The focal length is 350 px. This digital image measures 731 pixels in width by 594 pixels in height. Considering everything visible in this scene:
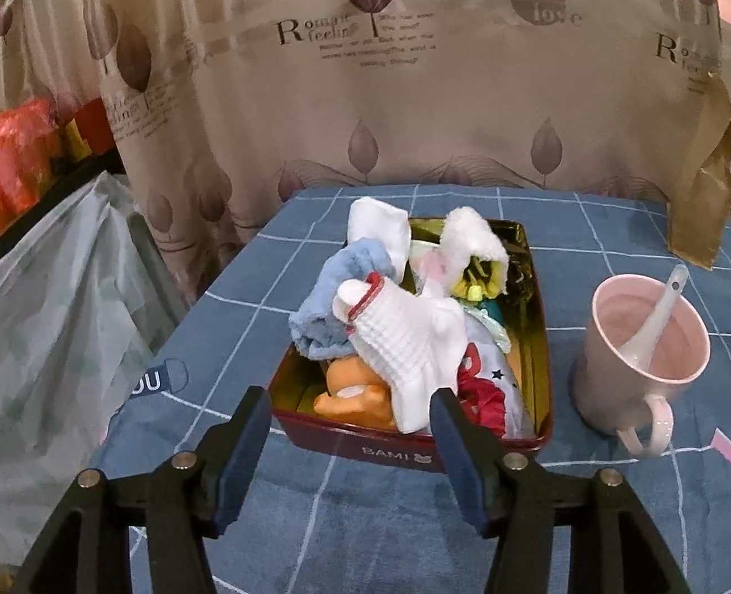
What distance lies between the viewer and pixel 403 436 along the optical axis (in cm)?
17.9

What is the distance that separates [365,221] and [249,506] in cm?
25.9

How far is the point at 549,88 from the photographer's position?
1.208ft

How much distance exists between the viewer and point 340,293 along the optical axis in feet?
0.635

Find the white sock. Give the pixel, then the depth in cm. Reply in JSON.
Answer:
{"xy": [406, 345], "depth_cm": 17.9}

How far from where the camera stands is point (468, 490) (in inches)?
2.85

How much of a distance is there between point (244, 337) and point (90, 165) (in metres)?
0.601

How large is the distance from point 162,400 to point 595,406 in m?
0.353

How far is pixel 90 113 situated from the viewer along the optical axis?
0.478m

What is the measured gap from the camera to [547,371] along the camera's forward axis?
0.621ft

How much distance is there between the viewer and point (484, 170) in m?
0.487

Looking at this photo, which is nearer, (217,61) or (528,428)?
(528,428)

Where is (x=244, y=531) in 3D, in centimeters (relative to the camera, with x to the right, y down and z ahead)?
(-7.8, 15.6, 17.9)

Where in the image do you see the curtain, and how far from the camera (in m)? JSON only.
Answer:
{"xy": [411, 99], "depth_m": 0.438}

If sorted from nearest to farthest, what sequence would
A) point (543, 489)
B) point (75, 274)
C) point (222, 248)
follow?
1. point (543, 489)
2. point (75, 274)
3. point (222, 248)

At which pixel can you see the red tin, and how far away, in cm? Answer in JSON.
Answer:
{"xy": [414, 449], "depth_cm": 18.2}

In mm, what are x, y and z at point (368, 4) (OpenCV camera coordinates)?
(10, -397, 341)

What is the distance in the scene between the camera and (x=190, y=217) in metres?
0.609

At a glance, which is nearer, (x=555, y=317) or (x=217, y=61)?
(x=555, y=317)

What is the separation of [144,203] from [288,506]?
55.9 cm
